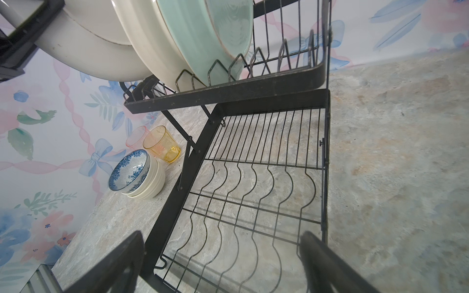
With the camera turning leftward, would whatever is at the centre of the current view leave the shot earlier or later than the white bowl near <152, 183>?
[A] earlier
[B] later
[A]
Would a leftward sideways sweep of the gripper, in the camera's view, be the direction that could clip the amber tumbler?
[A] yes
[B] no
[A]
